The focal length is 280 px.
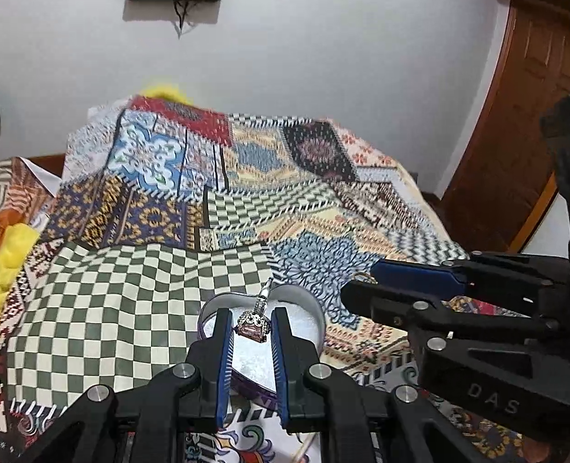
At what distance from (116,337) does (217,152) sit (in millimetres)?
441

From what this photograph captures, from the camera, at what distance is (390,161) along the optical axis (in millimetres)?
695

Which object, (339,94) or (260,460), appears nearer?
(260,460)

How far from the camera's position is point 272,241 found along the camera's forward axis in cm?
33.1

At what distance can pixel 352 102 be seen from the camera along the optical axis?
4.725 feet

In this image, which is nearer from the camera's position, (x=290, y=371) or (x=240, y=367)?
(x=290, y=371)

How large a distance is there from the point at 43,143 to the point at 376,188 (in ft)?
4.870

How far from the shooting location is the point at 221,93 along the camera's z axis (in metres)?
1.204

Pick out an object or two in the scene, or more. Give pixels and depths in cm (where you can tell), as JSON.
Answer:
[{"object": "heart-shaped box", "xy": [298, 317], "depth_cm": 22.8}, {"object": "silver ring", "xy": [252, 324]}, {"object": "patchwork bedspread", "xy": [114, 317], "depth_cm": 19.2}, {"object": "wooden door", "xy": [528, 110]}]

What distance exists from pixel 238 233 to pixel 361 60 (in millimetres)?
1384

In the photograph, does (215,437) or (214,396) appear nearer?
(214,396)

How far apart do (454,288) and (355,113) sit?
5.135 feet

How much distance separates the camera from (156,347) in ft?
0.643

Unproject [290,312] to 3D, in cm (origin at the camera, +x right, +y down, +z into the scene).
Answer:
(0.6, 6.8, 23.1)

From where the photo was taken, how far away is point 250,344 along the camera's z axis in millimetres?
202

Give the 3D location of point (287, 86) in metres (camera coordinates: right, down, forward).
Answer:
(0.027, -0.723, 1.280)

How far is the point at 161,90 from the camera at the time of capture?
1079 mm

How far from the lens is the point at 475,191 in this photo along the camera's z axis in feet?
5.662
